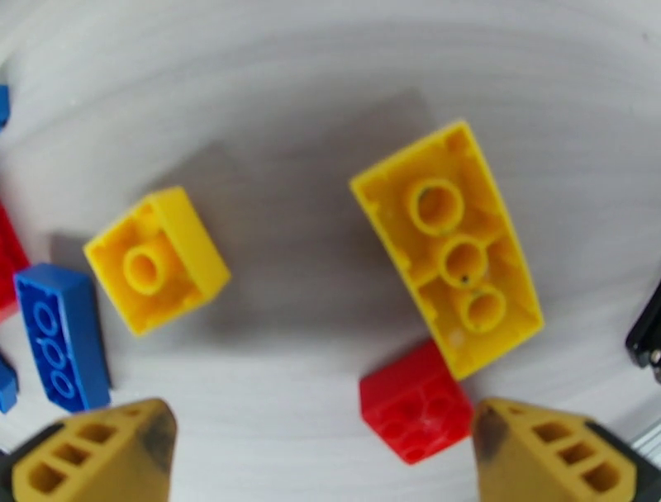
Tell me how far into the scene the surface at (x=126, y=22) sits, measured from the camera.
83 millimeters.
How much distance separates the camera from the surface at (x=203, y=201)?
101 millimeters.
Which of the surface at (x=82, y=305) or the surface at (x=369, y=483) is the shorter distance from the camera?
The surface at (x=82, y=305).
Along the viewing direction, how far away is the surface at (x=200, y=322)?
113 millimeters.
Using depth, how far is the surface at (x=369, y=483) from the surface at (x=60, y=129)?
204 millimeters.
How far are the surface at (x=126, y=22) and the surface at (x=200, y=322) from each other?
113 millimeters.
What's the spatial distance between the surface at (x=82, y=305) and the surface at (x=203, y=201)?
63 millimeters.
